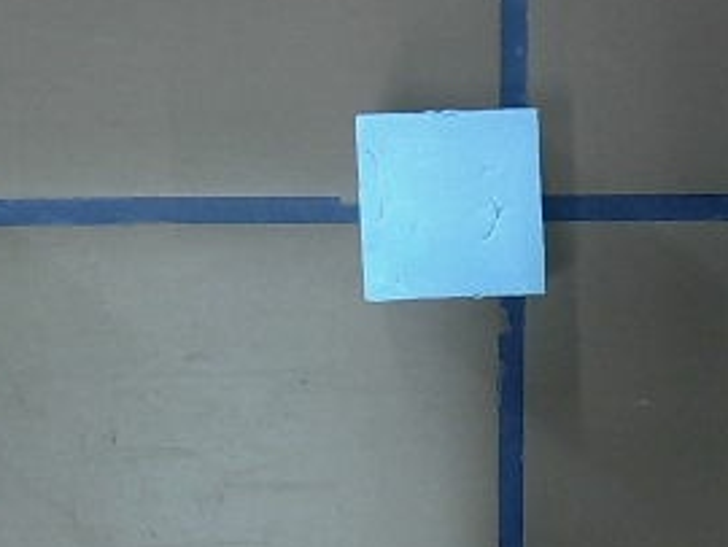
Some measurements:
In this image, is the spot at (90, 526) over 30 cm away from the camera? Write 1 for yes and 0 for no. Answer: 1
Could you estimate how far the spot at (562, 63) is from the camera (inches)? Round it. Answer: 18 in
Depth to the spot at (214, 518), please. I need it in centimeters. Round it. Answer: 48 cm
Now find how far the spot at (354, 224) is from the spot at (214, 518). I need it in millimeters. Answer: 125 mm
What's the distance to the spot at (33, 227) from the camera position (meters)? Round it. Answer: 0.47 m
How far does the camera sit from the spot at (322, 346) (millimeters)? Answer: 472 mm
